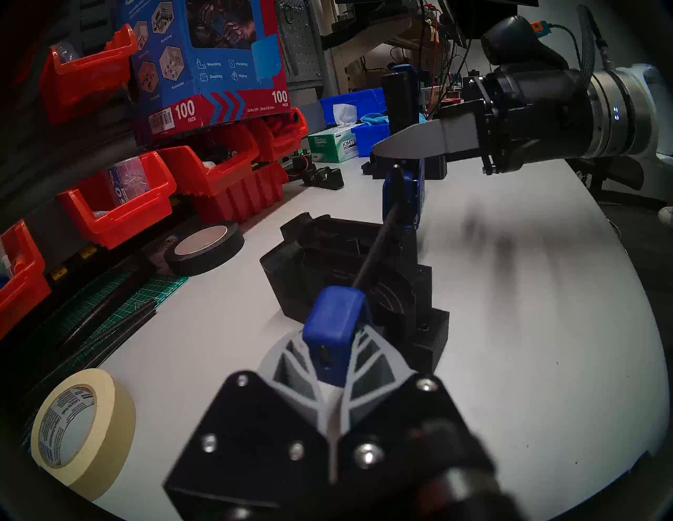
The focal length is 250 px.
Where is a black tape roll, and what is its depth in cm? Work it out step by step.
Location: (205, 246)
Edges: (171, 268), (240, 230)
Size in the image = sqrt((240 - 171)**2 + (268 - 230)**2) = 79 px
True size ~ 10.2 cm
Depth = focal length * true size / size in the image = 250 * 10.2 / 79 = 32.3 cm
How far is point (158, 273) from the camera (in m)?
0.342
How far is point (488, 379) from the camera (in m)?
0.138
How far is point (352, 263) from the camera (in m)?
0.151
